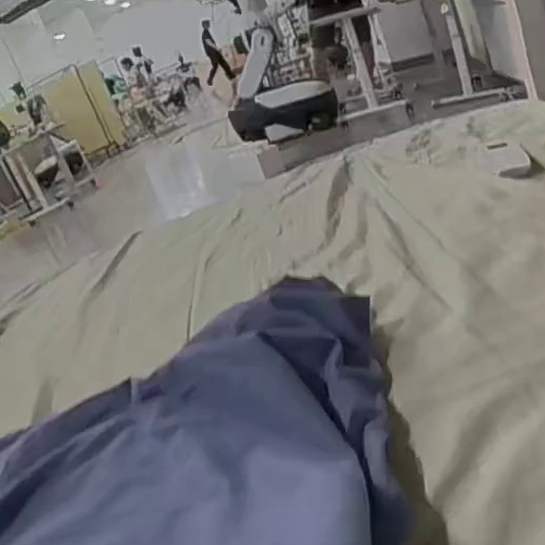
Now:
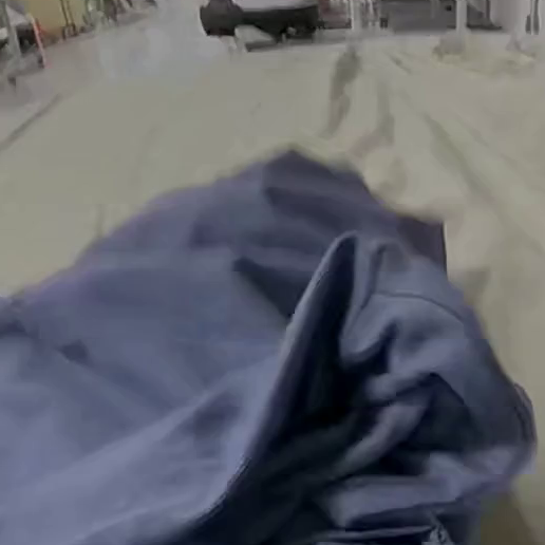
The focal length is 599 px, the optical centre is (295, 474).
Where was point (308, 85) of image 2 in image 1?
[314, 204]
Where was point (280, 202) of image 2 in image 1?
[279, 304]
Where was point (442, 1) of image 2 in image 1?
[445, 59]
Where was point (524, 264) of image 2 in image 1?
[428, 310]
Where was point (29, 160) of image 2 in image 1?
[126, 291]
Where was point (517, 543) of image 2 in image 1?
[401, 442]
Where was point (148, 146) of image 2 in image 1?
[208, 272]
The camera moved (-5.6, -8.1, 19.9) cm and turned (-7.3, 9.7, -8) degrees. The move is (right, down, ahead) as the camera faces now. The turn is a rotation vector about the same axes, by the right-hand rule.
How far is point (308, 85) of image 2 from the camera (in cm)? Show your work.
In image 1: (314, 204)
Lens distortion: too large to triangulate
Depth ~ 50.9 cm
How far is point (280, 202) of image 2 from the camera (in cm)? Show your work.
In image 1: (279, 304)
Lens distortion: too large to triangulate
Depth ~ 20.6 cm
